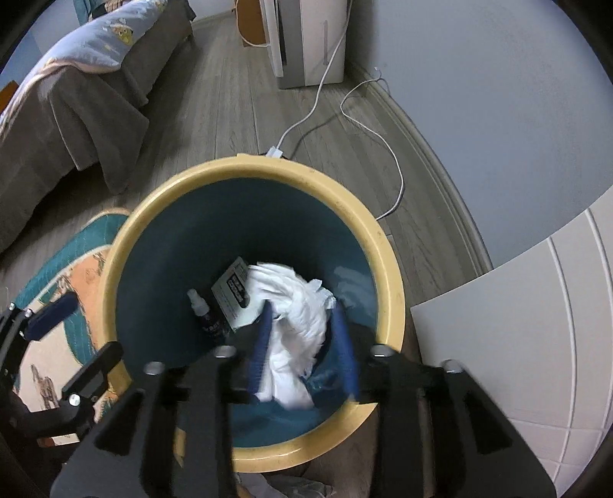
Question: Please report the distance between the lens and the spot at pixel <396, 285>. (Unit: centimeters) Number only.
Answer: 15.0

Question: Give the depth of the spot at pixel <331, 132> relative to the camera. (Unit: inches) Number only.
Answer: 22.3

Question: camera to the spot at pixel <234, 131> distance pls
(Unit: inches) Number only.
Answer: 23.3

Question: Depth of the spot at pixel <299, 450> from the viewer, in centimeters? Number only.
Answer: 11.2

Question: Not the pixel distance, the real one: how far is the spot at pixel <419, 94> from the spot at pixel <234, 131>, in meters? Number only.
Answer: 0.499

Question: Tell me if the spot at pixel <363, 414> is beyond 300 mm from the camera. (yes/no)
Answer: no

